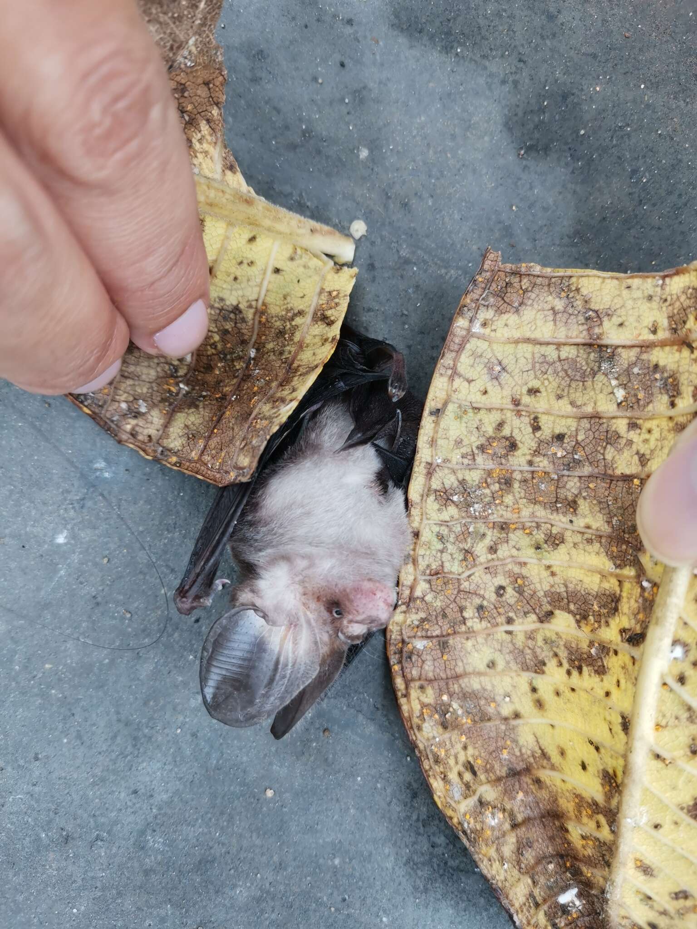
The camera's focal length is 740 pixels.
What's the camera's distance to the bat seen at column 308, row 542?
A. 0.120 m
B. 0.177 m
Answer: A.
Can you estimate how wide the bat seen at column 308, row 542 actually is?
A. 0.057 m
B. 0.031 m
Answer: B.
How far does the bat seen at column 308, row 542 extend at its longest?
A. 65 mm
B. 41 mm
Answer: A.
